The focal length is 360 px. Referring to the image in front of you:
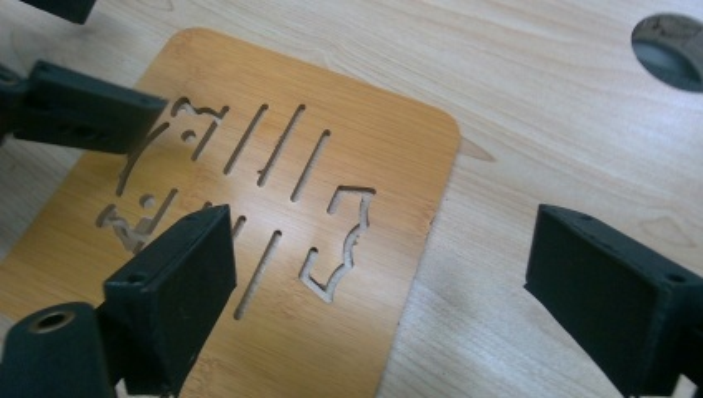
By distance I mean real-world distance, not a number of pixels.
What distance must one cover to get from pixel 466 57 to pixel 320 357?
0.484ft

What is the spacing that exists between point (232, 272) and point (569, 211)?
0.085 meters

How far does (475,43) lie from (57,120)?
0.171m

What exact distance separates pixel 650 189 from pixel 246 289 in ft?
0.557

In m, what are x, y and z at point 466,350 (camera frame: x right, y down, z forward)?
(0.041, 0.054, 0.127)

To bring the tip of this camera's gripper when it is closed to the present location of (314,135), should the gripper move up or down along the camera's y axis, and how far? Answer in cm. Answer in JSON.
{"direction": "up", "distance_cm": 3.3}

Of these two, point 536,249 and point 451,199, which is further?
point 451,199

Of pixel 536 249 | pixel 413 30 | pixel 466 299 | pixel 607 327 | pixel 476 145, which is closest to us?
pixel 607 327

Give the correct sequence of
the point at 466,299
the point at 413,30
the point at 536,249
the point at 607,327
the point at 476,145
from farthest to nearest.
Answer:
the point at 413,30, the point at 476,145, the point at 466,299, the point at 536,249, the point at 607,327

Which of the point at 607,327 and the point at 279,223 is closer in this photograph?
the point at 607,327

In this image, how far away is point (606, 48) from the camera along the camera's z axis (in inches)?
6.95

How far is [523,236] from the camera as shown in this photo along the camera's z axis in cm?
14.2

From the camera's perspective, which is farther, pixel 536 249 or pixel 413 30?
pixel 413 30

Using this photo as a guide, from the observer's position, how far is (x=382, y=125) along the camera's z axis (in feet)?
0.511

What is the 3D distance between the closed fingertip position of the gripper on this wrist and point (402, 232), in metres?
0.030

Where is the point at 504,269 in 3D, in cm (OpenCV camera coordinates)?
(5.9, 2.7, 13.7)

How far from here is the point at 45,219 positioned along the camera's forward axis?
13.7cm

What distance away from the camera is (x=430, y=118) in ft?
0.516

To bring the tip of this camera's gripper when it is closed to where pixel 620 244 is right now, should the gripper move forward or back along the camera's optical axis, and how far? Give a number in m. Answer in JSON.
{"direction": "back", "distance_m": 0.039}

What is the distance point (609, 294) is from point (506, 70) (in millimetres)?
130

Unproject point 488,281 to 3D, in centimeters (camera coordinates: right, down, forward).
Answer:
(5.2, 3.1, 13.6)

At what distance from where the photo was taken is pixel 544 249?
9.0 centimetres

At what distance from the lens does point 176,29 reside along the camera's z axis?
0.570 ft

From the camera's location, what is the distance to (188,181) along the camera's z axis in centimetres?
14.4

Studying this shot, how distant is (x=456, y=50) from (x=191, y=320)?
0.534 ft

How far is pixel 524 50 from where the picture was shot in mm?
175

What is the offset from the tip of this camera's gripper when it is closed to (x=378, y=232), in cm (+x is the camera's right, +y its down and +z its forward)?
(0.2, 0.7, 2.7)
